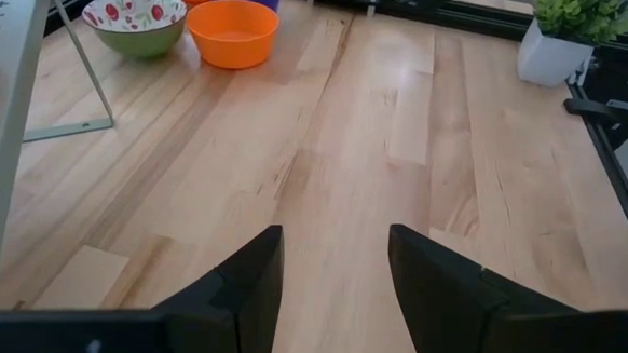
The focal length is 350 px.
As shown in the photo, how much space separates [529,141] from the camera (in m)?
0.43

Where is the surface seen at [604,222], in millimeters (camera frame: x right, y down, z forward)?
(291, 47, 352)

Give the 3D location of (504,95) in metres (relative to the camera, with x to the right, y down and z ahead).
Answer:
(0.265, -0.113, 0.492)

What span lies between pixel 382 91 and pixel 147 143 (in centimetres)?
29.6

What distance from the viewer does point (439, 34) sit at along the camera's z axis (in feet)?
1.98

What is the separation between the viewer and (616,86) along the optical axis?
24.69 inches

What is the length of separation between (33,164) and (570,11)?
0.62m

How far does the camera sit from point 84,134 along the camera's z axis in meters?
0.36

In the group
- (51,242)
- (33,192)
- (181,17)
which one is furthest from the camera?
(181,17)

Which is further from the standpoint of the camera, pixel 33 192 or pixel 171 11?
pixel 171 11

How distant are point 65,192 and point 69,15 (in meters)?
0.36

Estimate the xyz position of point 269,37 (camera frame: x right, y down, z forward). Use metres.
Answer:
(-0.059, -0.181, 0.455)

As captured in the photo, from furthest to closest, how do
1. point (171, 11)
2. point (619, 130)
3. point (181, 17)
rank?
point (619, 130) > point (171, 11) > point (181, 17)

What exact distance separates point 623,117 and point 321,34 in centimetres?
58.8

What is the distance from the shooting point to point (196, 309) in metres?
0.06

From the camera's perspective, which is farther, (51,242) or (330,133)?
(330,133)

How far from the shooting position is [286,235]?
0.30 metres

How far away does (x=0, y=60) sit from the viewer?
0.18 metres

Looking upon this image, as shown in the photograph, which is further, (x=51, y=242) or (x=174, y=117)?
(x=174, y=117)

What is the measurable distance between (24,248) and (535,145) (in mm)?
529

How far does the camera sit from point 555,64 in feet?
1.61

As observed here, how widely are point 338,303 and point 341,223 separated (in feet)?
0.24

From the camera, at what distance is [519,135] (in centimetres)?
43.4
